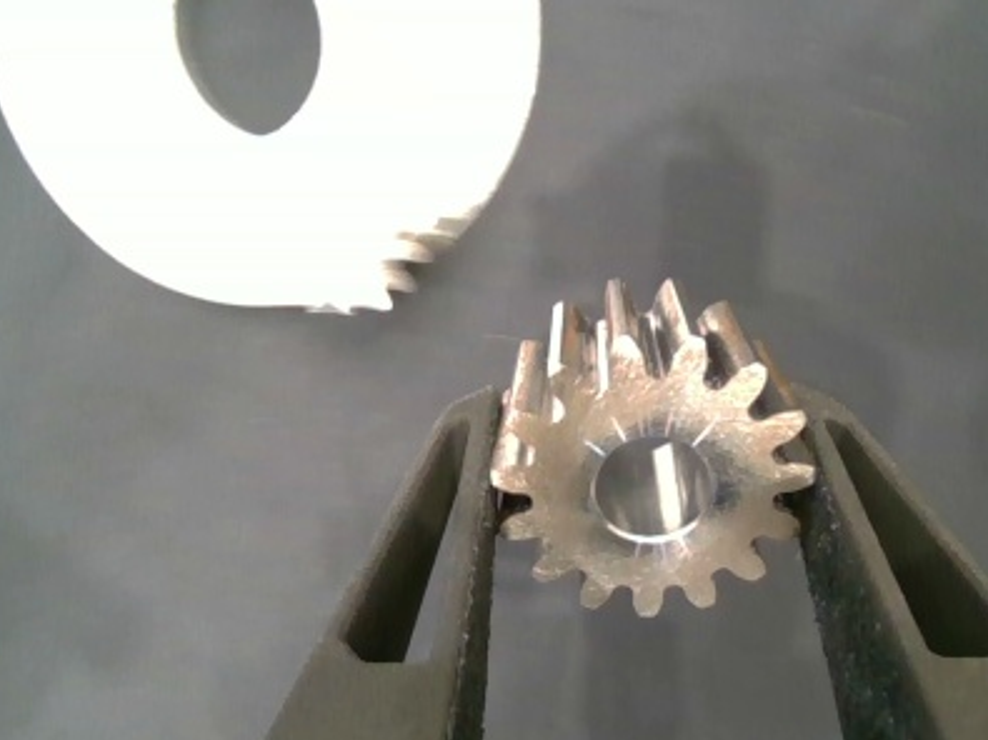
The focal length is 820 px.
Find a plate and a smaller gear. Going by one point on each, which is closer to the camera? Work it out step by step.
Plate: at (408, 173), depth ≈ 21.1 cm
Smaller gear: at (646, 481), depth ≈ 10.6 cm
Depths: 10.6 < 21.1
Closer: smaller gear
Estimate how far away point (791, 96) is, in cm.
20.0
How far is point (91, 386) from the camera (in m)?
0.248
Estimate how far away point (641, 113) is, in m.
0.206
